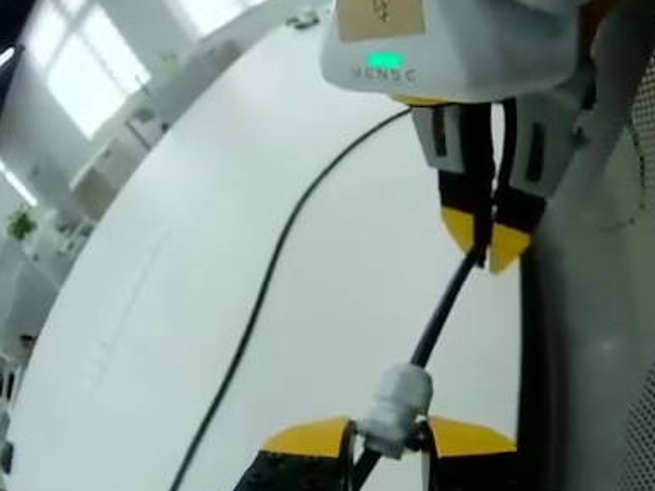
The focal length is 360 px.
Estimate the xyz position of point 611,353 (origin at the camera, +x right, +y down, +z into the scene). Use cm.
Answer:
(18.0, 7.0, 17.2)

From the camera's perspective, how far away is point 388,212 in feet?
1.17

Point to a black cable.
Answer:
[442,306]

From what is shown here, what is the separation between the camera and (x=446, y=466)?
0.07 m

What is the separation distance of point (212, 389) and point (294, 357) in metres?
0.10

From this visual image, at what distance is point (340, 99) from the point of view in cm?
60.2

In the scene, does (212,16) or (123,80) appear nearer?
(212,16)

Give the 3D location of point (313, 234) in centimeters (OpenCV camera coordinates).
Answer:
(-1.6, -1.2, 39.4)

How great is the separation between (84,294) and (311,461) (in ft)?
2.87

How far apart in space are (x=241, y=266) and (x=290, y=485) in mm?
371

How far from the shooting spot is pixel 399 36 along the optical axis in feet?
0.22

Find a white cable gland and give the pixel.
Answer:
[394, 408]

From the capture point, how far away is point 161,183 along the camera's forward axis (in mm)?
854

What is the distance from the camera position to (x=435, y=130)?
15.6 cm

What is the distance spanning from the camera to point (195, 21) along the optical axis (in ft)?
7.92

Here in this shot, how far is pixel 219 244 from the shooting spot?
0.49 meters

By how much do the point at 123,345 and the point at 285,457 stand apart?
1.670ft

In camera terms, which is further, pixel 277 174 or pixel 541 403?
pixel 277 174

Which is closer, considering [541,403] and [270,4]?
[541,403]
